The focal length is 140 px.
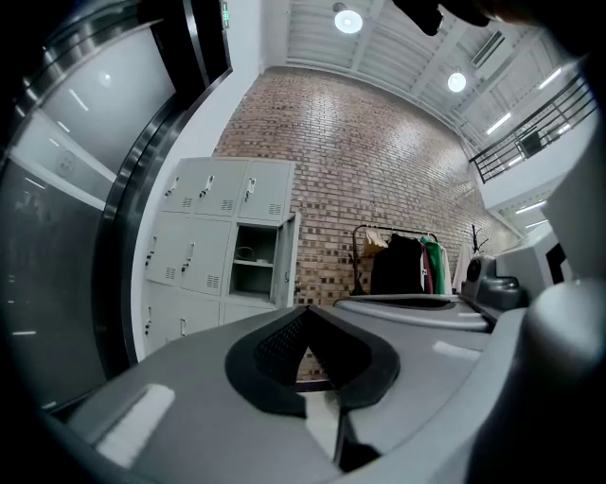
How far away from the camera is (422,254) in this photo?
869 millimetres

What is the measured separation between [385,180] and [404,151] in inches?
36.11

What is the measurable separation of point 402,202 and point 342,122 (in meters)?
1.421

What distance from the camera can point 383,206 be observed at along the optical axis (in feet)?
4.753

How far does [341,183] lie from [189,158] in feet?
4.567

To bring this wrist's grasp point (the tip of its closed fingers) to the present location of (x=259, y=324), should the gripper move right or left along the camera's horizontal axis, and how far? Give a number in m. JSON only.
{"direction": "left", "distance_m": 0.034}

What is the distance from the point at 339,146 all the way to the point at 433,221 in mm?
1606

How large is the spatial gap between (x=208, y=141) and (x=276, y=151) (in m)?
0.734

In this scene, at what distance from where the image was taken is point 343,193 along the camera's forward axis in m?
1.403

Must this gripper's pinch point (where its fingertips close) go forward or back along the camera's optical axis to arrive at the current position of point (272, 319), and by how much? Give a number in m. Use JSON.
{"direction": "back", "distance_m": 0.026}

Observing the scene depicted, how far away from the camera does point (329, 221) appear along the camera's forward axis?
1.315m

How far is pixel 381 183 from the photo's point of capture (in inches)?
59.74

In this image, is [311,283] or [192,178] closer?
[192,178]

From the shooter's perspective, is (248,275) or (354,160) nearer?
(248,275)

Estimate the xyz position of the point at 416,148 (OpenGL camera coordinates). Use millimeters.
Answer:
(1971, 1614, -1867)

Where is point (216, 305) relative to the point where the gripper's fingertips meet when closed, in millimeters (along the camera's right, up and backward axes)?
(-478, -300, -550)

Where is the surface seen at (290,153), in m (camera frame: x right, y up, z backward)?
(-0.150, 0.956, -1.424)

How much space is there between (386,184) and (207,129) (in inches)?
82.00

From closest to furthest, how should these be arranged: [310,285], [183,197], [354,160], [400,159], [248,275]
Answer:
[183,197], [248,275], [310,285], [354,160], [400,159]

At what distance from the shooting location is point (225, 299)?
67.6 centimetres

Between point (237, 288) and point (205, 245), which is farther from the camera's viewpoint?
point (237, 288)

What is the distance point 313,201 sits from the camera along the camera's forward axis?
1335mm

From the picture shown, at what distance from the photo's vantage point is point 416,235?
138.5cm

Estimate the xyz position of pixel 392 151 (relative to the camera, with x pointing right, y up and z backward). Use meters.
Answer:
(1.304, 1.311, -1.708)

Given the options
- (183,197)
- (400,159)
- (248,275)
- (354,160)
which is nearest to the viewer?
(183,197)

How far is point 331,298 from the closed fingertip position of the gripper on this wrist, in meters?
1.172

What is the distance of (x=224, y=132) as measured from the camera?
138.7cm
